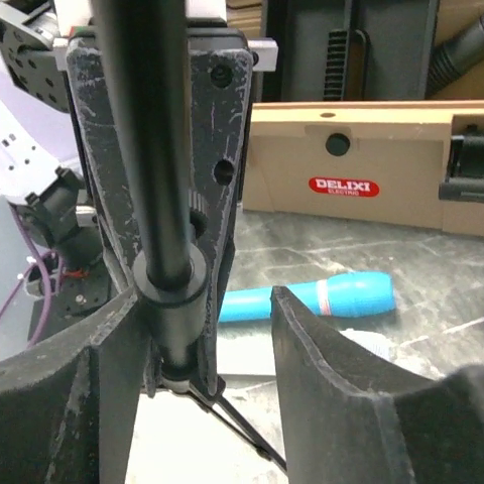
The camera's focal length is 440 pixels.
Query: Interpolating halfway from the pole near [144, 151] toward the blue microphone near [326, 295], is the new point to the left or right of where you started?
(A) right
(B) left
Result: (A) right
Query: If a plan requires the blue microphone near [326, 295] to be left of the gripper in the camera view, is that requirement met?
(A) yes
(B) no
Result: (B) no
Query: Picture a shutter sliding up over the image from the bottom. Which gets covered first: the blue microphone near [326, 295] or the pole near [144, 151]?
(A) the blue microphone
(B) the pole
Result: (A) the blue microphone
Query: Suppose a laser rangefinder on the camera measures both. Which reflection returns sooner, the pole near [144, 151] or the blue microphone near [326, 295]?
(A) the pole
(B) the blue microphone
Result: (A) the pole
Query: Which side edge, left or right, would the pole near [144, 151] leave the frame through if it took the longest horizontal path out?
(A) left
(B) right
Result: (B) right
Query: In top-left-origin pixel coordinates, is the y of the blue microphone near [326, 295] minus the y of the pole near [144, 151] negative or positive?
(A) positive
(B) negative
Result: (A) positive
